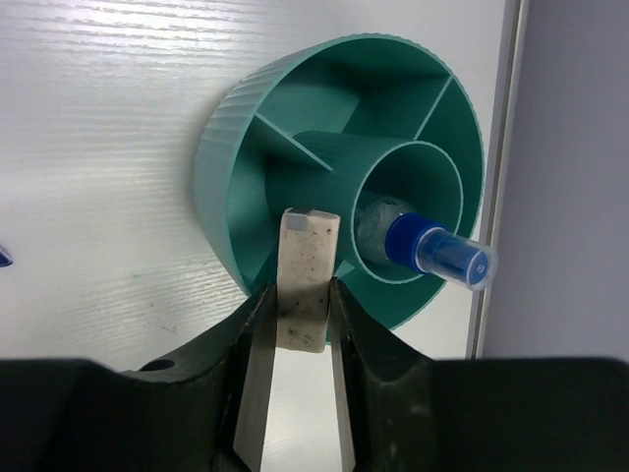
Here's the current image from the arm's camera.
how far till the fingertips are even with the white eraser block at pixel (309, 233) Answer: 10 mm.
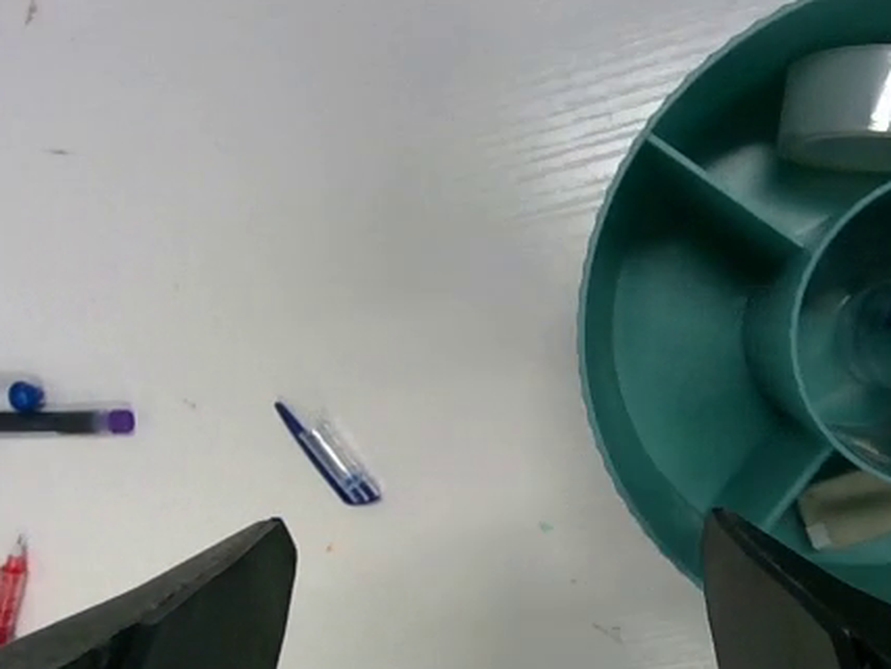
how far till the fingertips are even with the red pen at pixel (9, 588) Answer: 79 mm.
